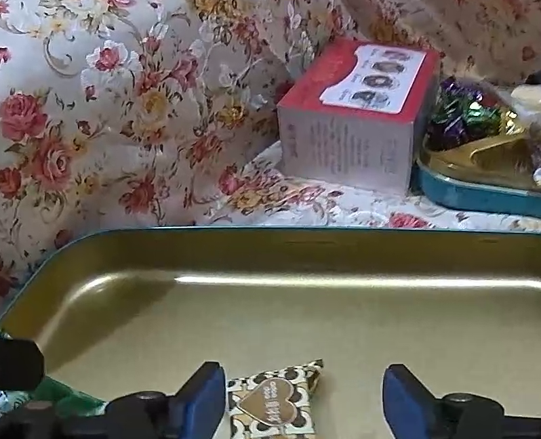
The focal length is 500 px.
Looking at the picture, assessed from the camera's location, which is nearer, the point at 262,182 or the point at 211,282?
the point at 211,282

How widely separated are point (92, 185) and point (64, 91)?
0.200 ft

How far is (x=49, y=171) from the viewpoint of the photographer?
263 millimetres

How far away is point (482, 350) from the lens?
0.732 ft

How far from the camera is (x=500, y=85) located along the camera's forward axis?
0.455 meters

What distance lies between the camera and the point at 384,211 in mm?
326

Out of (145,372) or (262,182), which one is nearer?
(145,372)

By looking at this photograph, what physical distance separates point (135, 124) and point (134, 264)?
3.38 inches

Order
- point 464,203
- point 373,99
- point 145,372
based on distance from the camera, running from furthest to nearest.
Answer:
point 373,99, point 464,203, point 145,372

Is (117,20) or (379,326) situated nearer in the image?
(379,326)

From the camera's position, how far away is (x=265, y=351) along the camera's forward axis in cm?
24.5

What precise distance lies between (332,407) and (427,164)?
0.622ft

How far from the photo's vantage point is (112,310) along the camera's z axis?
0.282 metres

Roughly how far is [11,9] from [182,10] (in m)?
0.112

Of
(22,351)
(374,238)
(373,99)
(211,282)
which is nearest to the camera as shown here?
(22,351)

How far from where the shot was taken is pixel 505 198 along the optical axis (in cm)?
30.4

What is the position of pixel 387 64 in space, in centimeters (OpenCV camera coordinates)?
(9.4, -12.8, 39.4)

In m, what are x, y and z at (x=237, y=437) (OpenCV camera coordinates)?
(-0.014, 0.083, 0.180)

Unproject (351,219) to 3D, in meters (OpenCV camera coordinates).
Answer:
(0.054, 0.000, 0.332)

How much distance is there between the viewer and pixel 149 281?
0.299 m

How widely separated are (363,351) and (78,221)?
183 millimetres

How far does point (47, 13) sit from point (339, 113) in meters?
0.202

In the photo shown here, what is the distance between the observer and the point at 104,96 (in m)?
0.275
